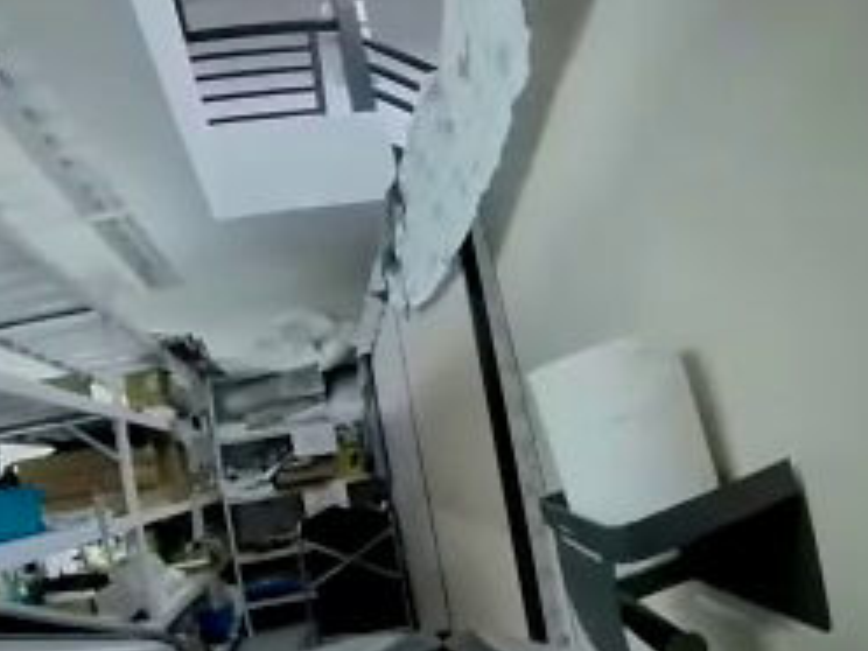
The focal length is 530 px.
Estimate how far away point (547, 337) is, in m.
0.675
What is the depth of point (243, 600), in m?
3.335
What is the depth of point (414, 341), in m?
1.536
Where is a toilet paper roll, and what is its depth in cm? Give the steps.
Position in the image: (617, 414)
Edges: (552, 454), (695, 406)
Size in the image = sqrt((695 - 552)^2 + (454 - 406)^2) = 151 px
Physical size: about 9.0 cm
Depth = focal length * physical size / size in the image = 530 * 9.0 / 151 = 31.6 cm
